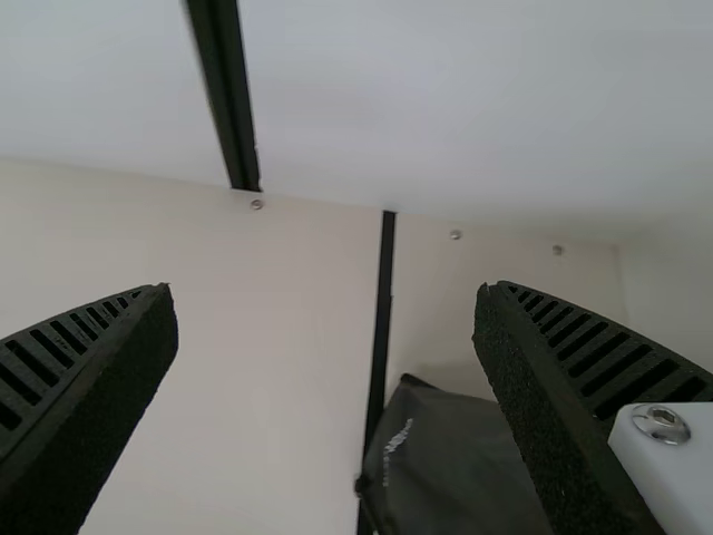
[request] What distance separates the spot at (596, 254) from the camera? I need it in centimeters.
[reply] 58.5 cm
[request] Check: the spot at (126, 499) nearer than 70 cm to camera? (yes/no)
[reply] yes
[request] Which is at a greater distance from the camera, the spot at (110, 395) or the spot at (662, 211)?
[reply] the spot at (662, 211)
[request] Which is closer: the spot at (164, 251), the spot at (560, 313)?
[reply] the spot at (560, 313)
